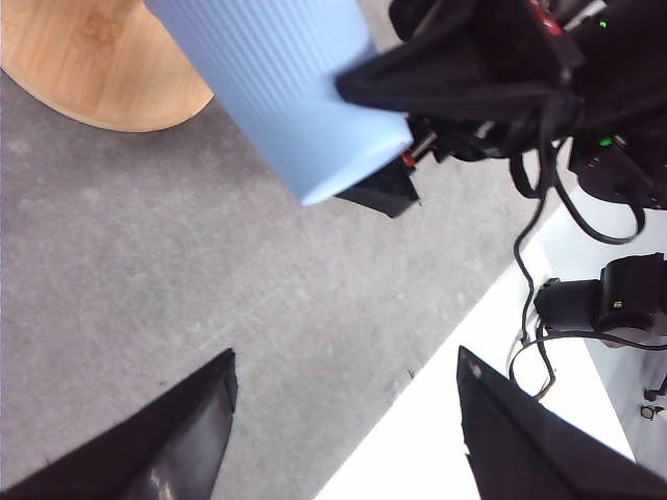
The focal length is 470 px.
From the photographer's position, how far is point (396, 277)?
1.429 feet

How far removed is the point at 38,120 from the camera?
27.5 cm

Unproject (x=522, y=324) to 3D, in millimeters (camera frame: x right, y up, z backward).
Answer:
(203, -87, -549)

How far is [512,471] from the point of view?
9.0cm

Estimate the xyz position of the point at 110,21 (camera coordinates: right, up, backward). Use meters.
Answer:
(-0.145, 0.140, -0.292)

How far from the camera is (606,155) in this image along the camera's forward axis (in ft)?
0.75

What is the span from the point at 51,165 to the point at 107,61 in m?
0.07

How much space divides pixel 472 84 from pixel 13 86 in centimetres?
25.7

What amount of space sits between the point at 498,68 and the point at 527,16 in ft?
0.06

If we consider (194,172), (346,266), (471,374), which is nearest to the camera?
(471,374)

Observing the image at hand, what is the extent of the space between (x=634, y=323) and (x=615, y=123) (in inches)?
13.02

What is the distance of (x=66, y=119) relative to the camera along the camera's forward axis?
284 mm

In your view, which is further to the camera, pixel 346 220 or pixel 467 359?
pixel 346 220

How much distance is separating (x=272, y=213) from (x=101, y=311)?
13.6 cm

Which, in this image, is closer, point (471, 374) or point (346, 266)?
point (471, 374)

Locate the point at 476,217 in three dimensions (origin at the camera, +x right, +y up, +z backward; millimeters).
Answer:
(143, 35, -520)

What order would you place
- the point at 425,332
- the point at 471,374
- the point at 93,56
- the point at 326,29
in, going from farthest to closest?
the point at 425,332 > the point at 93,56 > the point at 326,29 > the point at 471,374

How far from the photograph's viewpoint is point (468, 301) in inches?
19.50

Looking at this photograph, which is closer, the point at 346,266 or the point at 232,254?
the point at 232,254

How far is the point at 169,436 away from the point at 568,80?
0.17m

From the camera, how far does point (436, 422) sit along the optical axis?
0.45m

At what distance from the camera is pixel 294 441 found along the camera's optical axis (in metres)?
0.35

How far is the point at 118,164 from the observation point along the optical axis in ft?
0.98
